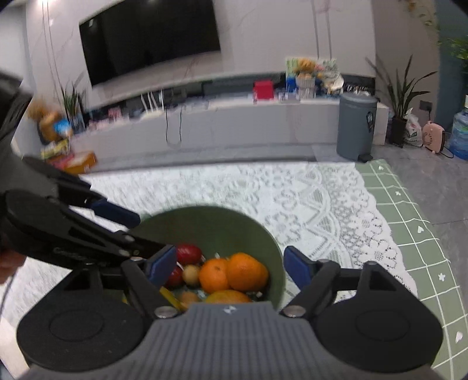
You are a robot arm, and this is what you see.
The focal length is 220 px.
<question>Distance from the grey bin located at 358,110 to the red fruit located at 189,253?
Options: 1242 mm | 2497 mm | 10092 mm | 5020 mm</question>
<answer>1242 mm</answer>
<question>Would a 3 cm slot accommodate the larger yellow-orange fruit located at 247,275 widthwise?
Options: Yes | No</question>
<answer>No</answer>
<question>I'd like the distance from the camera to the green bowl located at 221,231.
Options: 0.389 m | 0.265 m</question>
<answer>0.265 m</answer>
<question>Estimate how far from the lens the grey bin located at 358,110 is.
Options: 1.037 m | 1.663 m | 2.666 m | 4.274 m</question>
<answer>1.037 m</answer>
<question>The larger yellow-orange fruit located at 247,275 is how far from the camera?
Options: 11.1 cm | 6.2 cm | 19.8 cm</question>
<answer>19.8 cm</answer>
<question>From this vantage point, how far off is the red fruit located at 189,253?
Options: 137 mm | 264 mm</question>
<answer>264 mm</answer>
